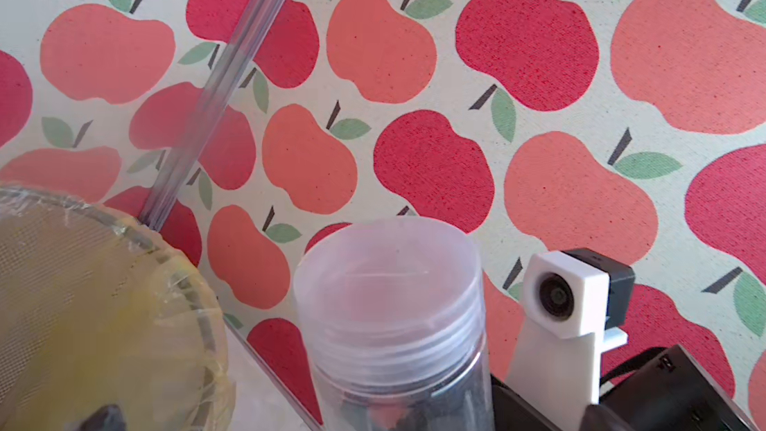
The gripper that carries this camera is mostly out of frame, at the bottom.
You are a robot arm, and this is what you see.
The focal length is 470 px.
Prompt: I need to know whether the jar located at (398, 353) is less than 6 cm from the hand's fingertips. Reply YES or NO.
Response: YES

